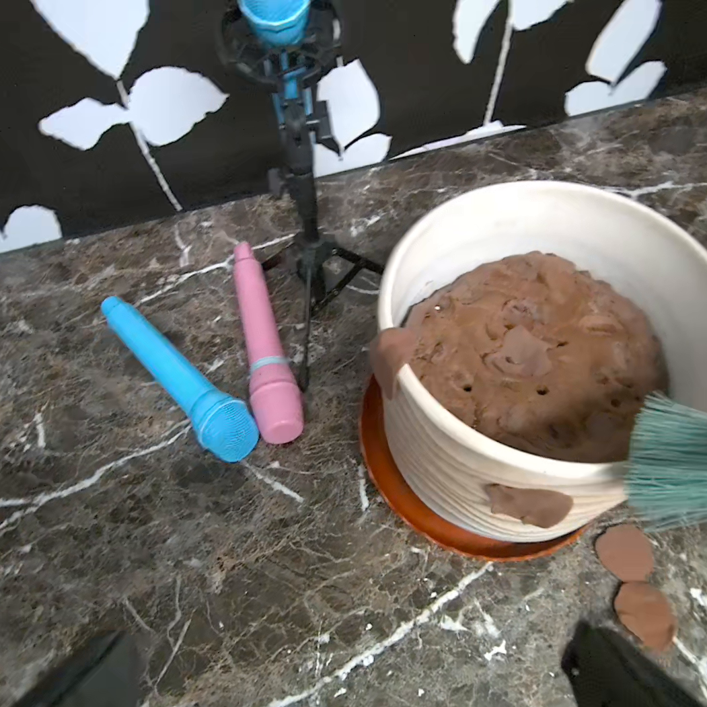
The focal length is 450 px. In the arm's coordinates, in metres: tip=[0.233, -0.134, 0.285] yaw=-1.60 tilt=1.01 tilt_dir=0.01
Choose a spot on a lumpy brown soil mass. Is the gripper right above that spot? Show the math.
Lumpy brown soil mass: pixel (537, 354)
Spot straight below the gripper: (373, 670)
Offset right in the image ≈ 0.118 m
Offset up in the image ≈ 0.176 m
Image right, in the arm's axes = (cos(yaw), sin(yaw)) = (cos(-1.60), sin(-1.60)) = (-0.029, -1.000)
Image up, in the arm's axes = (-sin(yaw), cos(yaw)) = (1.000, -0.029)
Move = offset right · image right + offset up · image up = 0.118 · (-0.029, -1.000) + 0.176 · (1.000, -0.029) = (0.173, -0.123) m
New position = tip + move = (0.233, -0.134) + (0.173, -0.123) = (0.406, -0.257) m
Distance to move = √(0.173² + (-0.123)²) = 0.212 m
Lined up (within 0.02 m)? 0.212 ≥ 0.02, so no
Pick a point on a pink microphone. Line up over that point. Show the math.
Pink microphone: pixel (272, 388)
Spot straight below the gripper: (373, 670)
Offset right in the image ≈ -0.083 m
Offset up in the image ≈ 0.200 m
Image right, in the arm's axes = (cos(yaw), sin(yaw)) = (cos(-1.60), sin(-1.60)) = (-0.029, -1.000)
Image up, in the arm's axes = (-sin(yaw), cos(yaw)) = (1.000, -0.029)
Move = offset right · image right + offset up · image up = -0.083 · (-0.029, -1.000) + 0.200 · (1.000, -0.029) = (0.202, 0.077) m
New position = tip + move = (0.233, -0.134) + (0.202, 0.077) = (0.435, -0.057) m
Distance to move = √(0.202² + 0.077²) = 0.216 m
Already lined up (within 0.02 m)? 0.216 ≥ 0.02, so no
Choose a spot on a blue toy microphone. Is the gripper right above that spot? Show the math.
Blue toy microphone: pixel (223, 422)
Spot straight below the gripper: (373, 670)
Offset right in the image ≈ -0.123 m
Offset up in the image ≈ 0.171 m
Image right, in the arm's axes = (cos(yaw), sin(yaw)) = (cos(-1.60), sin(-1.60)) = (-0.029, -1.000)
Image up, in the arm's axes = (-sin(yaw), cos(yaw)) = (1.000, -0.029)
Move = offset right · image right + offset up · image up = -0.123 · (-0.029, -1.000) + 0.171 · (1.000, -0.029) = (0.175, 0.118) m
New position = tip + move = (0.233, -0.134) + (0.175, 0.118) = (0.408, -0.016) m
Distance to move = √(0.175² + 0.118²) = 0.211 m
Lined up (within 0.02 m)? 0.211 ≥ 0.02, so no
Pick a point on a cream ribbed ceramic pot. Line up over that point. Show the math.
Cream ribbed ceramic pot: pixel (568, 220)
Spot straight below the gripper: (373, 670)
Offset right in the image ≈ 0.149 m
Offset up in the image ≈ 0.262 m
Image right, in the arm's axes = (cos(yaw), sin(yaw)) = (cos(-1.60), sin(-1.60)) = (-0.029, -1.000)
Image up, in the arm's axes = (-sin(yaw), cos(yaw)) = (1.000, -0.029)
Move = offset right · image right + offset up · image up = 0.149 · (-0.029, -1.000) + 0.262 · (1.000, -0.029) = (0.258, -0.157) m
New position = tip + move = (0.233, -0.134) + (0.258, -0.157) = (0.491, -0.291) m
Distance to move = √(0.258² + (-0.157)²) = 0.302 m
Already lined up (within 0.02 m)? 0.302 ≥ 0.02, so no
